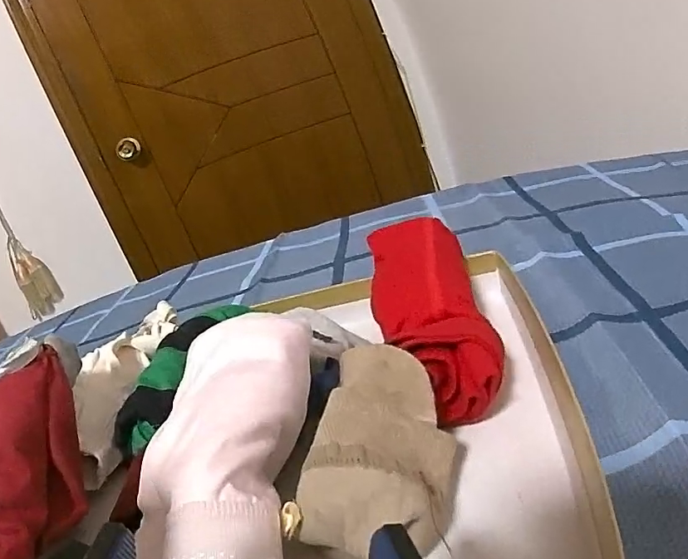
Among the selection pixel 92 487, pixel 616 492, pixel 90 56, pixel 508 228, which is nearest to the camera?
pixel 616 492

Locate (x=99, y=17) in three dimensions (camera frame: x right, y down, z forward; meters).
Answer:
(-0.519, -0.654, 0.996)

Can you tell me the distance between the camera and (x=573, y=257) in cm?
32.9

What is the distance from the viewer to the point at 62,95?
3.379 feet

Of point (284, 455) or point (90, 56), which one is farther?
point (90, 56)

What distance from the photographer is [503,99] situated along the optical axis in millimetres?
912

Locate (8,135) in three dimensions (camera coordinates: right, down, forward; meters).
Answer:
(-0.766, -0.396, 1.013)

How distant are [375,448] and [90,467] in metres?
0.147

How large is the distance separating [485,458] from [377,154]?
108.6 centimetres

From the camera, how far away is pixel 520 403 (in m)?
0.209

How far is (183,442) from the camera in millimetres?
162

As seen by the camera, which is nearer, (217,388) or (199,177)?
(217,388)

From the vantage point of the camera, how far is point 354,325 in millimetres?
309

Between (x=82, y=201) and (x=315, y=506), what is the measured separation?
1.173 metres

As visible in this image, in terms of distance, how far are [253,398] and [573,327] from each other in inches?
6.79

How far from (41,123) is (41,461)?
1.122 metres

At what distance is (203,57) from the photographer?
3.543 ft

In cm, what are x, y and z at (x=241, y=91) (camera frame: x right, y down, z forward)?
(-21.5, -44.3, 111.9)

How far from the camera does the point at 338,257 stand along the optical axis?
1.495 ft

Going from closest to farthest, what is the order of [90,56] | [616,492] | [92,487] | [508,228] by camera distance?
[616,492]
[92,487]
[508,228]
[90,56]

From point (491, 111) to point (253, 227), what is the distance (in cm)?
60.8

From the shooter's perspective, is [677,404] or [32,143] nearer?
[677,404]

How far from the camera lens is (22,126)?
101.9 centimetres
